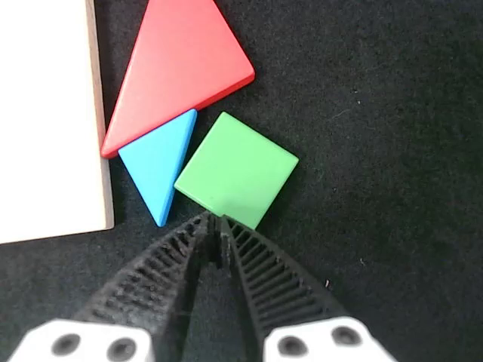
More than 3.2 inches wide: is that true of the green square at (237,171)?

no

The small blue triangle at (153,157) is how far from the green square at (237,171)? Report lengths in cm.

The distance is about 3.2 centimetres.

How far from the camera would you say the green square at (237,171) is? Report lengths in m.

Roughly 0.128 metres from the viewpoint.

